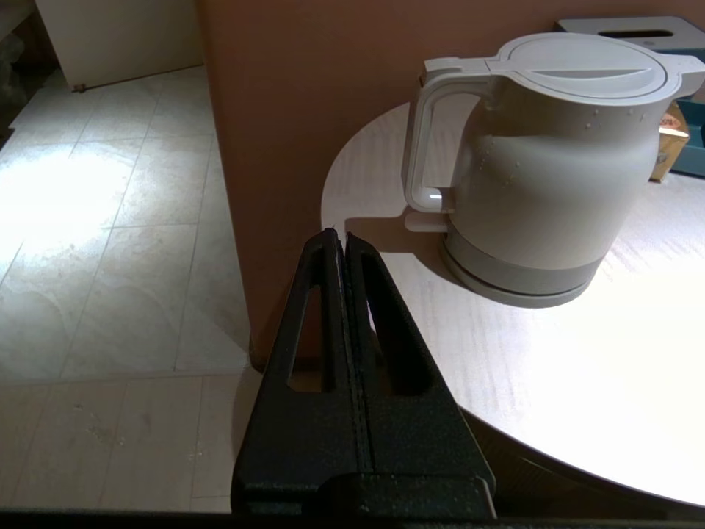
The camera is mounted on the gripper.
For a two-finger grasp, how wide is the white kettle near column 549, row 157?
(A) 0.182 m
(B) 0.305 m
(A) 0.182 m
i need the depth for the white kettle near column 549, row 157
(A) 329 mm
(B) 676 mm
(A) 329 mm
